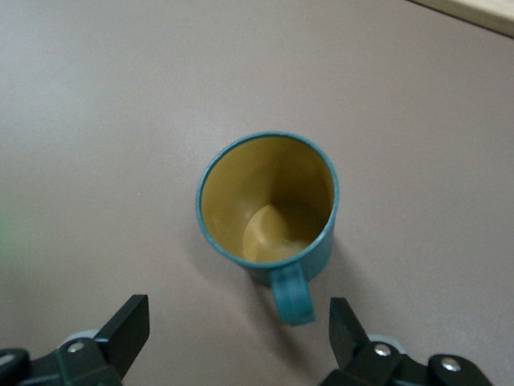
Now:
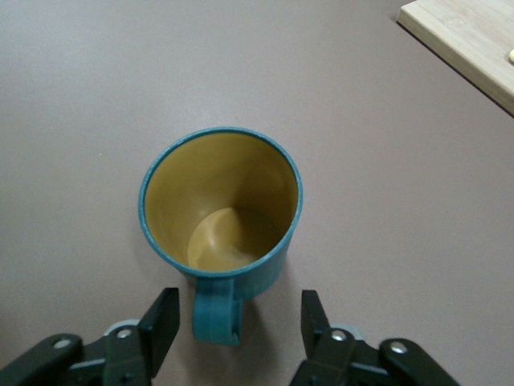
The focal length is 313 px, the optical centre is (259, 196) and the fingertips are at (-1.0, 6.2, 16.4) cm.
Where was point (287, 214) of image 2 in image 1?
[325, 196]
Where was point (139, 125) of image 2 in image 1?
[163, 157]
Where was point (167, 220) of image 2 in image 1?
[223, 228]
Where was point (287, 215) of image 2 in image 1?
[326, 196]
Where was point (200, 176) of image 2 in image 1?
[239, 183]
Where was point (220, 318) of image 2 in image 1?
[299, 298]
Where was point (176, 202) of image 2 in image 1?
[224, 212]
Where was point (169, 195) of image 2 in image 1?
[219, 207]
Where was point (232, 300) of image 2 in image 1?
[303, 280]
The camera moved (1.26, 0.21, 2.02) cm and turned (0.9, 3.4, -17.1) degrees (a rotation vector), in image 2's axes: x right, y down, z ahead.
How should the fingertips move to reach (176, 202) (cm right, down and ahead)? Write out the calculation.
In image 1: (224, 212)
Lens distortion: small
Corrected for the turn = (224, 212) rotated by (-0.9, -3.4, 17.1) degrees = (201, 203)
Parallax in x = 201 - 176 = 25 px
Pixels from centre = 201 - 259 = -58 px
Depth = (focal length * move right - pixels from centre * move ahead) / parallax = (313 * 1.26 - (-58) * 2.02) / 25 = (394.38 - (-117.16)) / 25 = 511.54 / 25 = 20.5 cm
Right of the camera = (x - centre x) * depth / focal length = (176 - 259) * 20.5 / 313 = -5.4 cm
Down from the camera = (y - centre y) * depth / focal length = (202 - 196) * 20.5 / 313 = 0.4 cm
Offset = (right, down, depth) - fingertips = (-5.4, 0.4, 20.5) - (-1.0, 6.2, 16.4) = (-4.4, -5.8, 4.1) cm
If I closed now, would that point be between the fingertips? no
